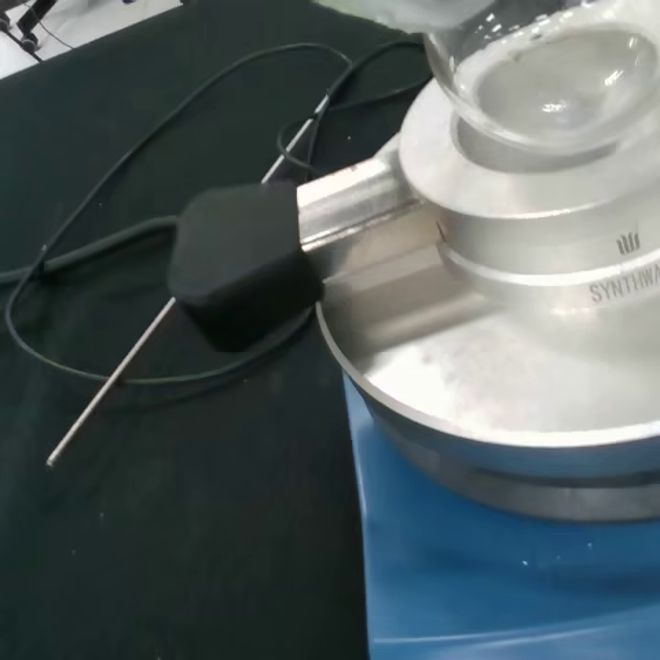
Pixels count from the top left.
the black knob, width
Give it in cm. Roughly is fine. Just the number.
3

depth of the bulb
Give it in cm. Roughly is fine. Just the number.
18

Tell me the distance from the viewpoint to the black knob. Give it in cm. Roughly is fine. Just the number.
18

